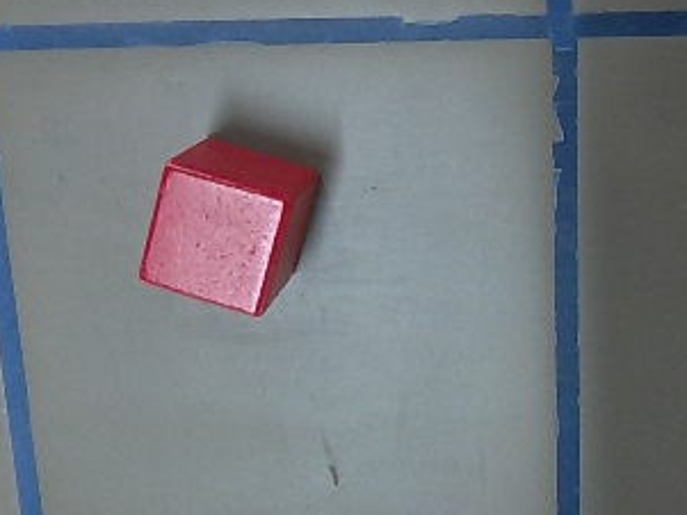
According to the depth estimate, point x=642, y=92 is 15.9 in from the camera.
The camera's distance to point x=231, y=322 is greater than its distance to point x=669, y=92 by 2.5 in.
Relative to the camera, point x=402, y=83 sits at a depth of 16.6 in.
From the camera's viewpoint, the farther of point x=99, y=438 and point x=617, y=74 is point x=99, y=438.
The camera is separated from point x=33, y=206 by 18.3 in.
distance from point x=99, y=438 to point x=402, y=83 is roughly 8.2 in
